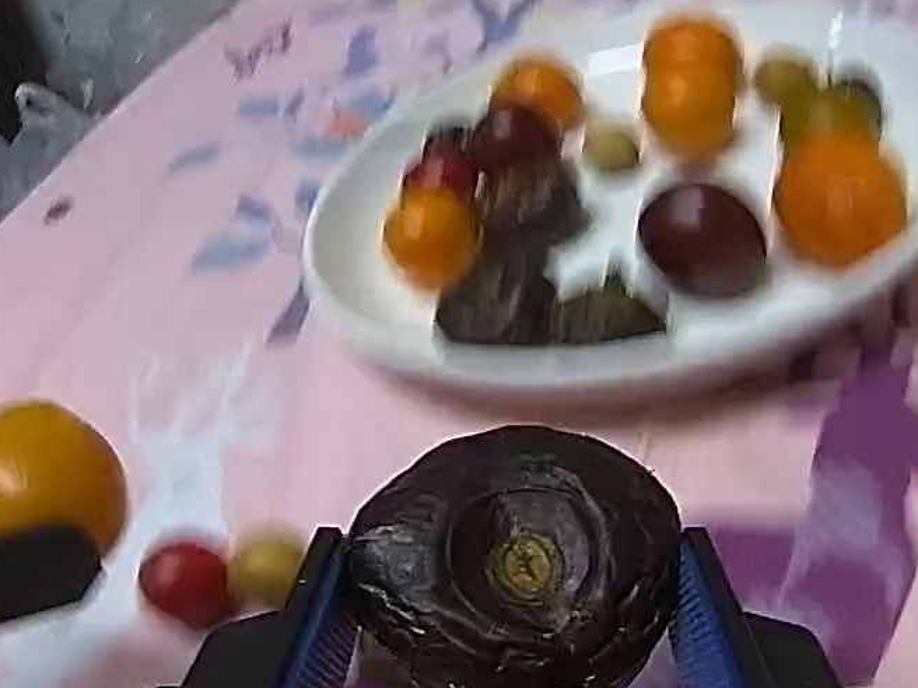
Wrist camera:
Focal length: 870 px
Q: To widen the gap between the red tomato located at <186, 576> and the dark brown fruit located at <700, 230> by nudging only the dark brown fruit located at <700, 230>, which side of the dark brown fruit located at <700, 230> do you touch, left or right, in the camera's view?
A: left
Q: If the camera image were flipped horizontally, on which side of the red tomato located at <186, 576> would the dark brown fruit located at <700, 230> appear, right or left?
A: left
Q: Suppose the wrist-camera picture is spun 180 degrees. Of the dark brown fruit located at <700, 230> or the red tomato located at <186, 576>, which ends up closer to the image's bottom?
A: the dark brown fruit
